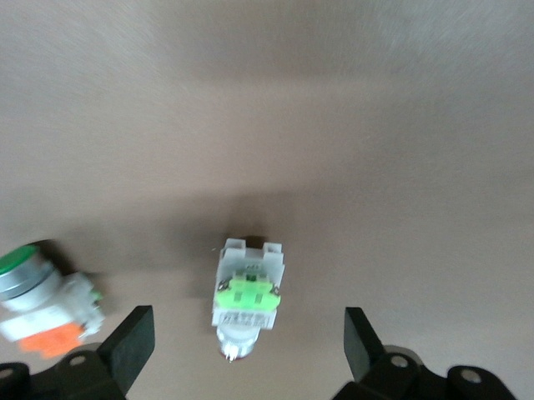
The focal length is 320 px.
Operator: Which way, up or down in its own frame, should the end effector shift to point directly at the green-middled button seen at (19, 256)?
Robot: Go up.
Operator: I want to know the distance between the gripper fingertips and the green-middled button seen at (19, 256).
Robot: I estimate 130 mm.
